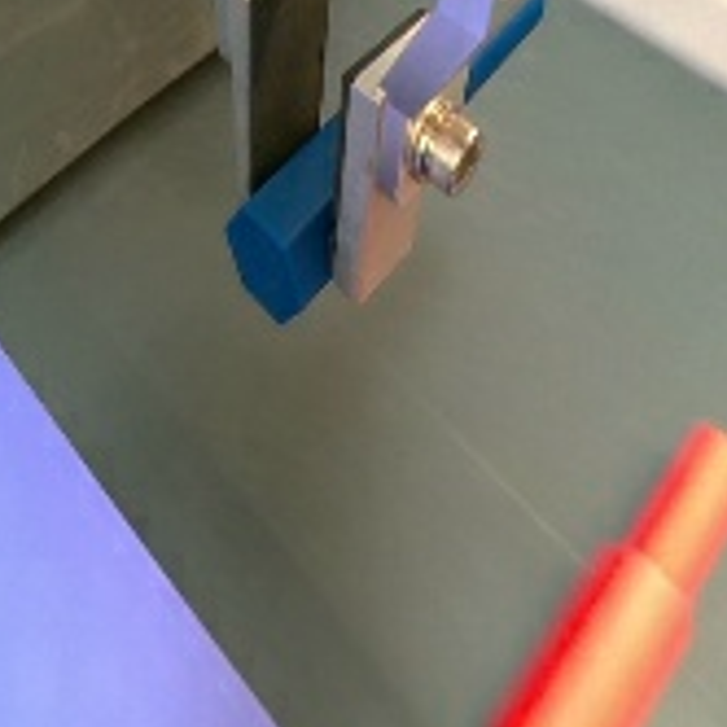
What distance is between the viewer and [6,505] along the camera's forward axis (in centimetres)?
13.8

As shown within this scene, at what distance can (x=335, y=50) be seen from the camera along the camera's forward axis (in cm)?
29.3

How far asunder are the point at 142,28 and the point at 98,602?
0.183 m

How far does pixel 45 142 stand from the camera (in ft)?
0.768

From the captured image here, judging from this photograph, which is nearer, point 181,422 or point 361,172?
point 361,172

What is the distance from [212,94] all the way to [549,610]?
0.191 m

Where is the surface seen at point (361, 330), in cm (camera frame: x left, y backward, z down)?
(0.1, -23.4, -0.8)

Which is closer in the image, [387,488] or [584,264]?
[387,488]

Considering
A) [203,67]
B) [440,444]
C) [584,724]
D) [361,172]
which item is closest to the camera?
[361,172]

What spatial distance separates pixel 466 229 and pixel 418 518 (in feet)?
0.295

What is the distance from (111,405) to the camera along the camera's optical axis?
0.694 feet

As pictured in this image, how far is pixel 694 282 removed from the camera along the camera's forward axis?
26.0 centimetres

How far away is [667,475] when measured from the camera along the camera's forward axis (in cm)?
22.5

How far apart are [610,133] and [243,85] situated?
0.201 meters

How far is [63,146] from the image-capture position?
238mm

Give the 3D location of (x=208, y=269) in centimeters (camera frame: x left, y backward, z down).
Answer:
(5.5, -23.8, -2.5)

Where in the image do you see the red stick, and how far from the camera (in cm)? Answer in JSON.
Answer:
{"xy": [619, 615], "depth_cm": 18.3}

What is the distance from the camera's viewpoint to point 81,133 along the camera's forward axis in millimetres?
242
